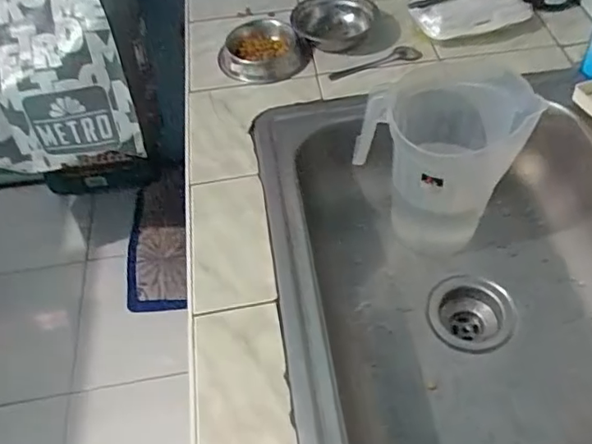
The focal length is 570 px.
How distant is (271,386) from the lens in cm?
57.6

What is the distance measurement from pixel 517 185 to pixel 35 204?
1370 millimetres

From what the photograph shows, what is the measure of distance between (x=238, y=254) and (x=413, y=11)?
18.91 inches

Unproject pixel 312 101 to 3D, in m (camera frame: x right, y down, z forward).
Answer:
(0.025, -0.179, 0.843)

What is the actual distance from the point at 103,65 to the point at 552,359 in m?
0.943

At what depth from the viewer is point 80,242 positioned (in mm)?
1638

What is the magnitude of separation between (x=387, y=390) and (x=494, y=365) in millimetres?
137

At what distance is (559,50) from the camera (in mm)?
894

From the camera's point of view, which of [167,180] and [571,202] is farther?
[167,180]

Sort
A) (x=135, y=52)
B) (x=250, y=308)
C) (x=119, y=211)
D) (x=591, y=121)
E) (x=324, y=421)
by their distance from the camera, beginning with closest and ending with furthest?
1. (x=324, y=421)
2. (x=250, y=308)
3. (x=591, y=121)
4. (x=135, y=52)
5. (x=119, y=211)

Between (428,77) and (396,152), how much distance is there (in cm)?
12.7

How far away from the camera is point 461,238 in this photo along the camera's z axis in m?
0.784

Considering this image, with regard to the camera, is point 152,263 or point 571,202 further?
point 152,263

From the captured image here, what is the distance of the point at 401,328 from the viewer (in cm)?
73.1

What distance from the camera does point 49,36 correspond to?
110.0cm

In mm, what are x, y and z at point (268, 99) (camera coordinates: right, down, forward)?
(-40, -179, 836)

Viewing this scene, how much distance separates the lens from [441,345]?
2.337 ft

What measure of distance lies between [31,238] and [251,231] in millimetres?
1164

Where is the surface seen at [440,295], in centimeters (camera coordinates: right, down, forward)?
(19.8, 10.0, 76.6)

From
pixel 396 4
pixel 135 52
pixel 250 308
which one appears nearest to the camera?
pixel 250 308

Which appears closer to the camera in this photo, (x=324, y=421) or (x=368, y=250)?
(x=324, y=421)

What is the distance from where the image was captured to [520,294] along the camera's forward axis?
74.2 centimetres

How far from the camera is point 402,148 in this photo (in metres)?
0.673
